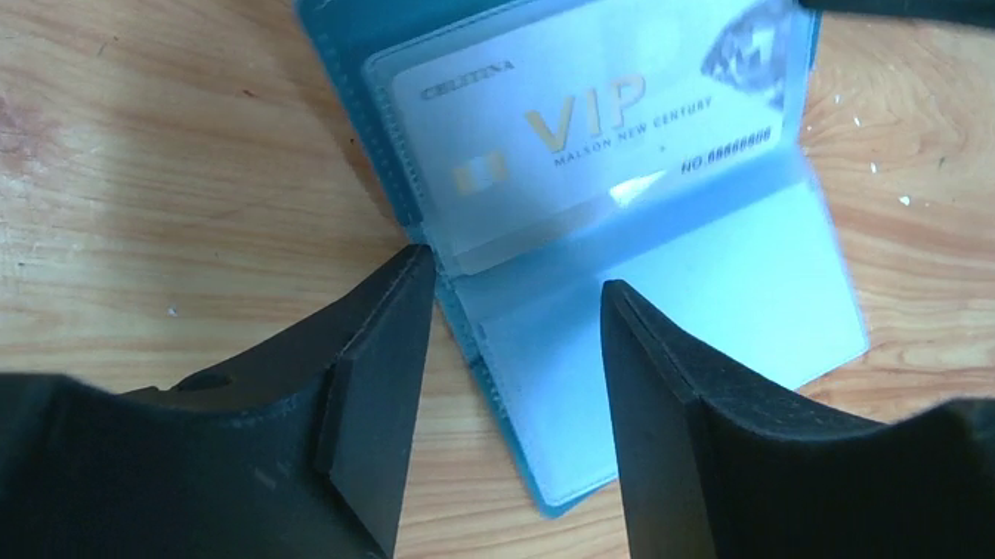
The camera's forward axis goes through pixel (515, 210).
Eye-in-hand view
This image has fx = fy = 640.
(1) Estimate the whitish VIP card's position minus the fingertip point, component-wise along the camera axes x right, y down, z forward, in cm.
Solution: [1.1, -3.7, -1.7]
